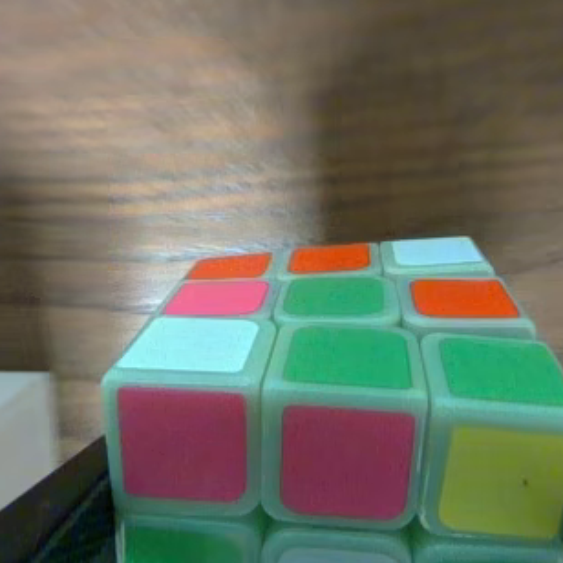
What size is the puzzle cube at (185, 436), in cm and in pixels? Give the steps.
Physical size: about 2.6 cm
Edges: (182, 514), (190, 319)
Apparent size = sqrt((190 - 182)^2 + (514 - 319)^2) = 195 px
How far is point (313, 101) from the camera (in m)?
0.173
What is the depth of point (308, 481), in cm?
7.4
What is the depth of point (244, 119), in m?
0.174
